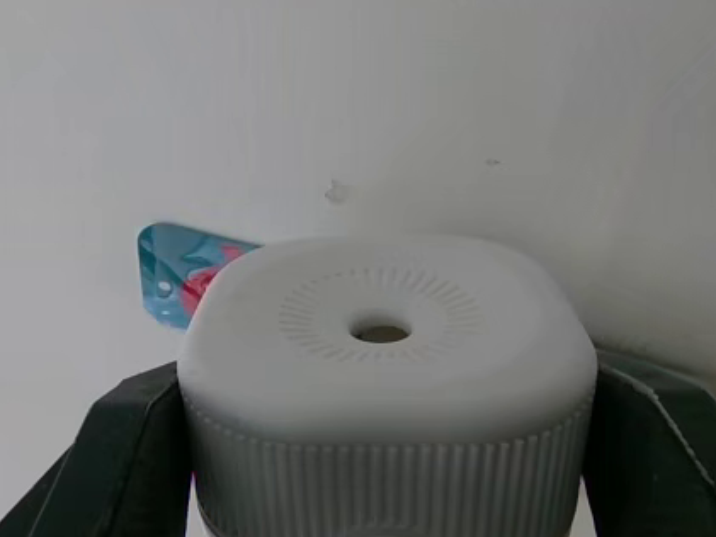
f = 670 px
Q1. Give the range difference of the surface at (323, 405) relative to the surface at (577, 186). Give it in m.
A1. -0.165

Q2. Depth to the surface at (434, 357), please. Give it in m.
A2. 0.082

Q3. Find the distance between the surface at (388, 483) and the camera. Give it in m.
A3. 0.074

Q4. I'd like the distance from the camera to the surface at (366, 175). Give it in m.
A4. 0.254

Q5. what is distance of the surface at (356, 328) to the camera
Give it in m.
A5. 0.095

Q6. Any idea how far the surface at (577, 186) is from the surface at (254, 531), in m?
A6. 0.193

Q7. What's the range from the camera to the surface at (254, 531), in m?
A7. 0.080

